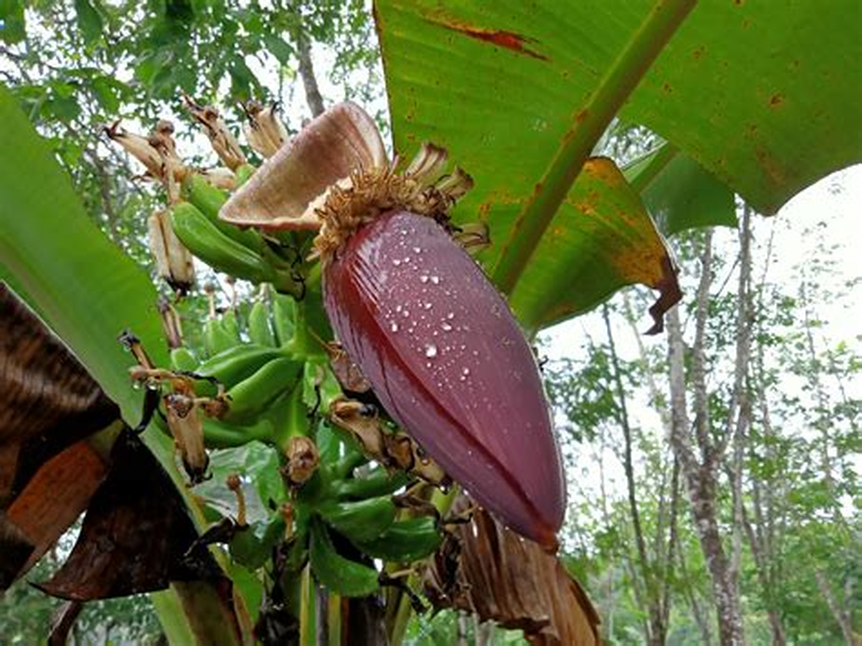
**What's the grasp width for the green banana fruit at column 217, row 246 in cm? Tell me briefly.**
Best guess: 2.2 cm.

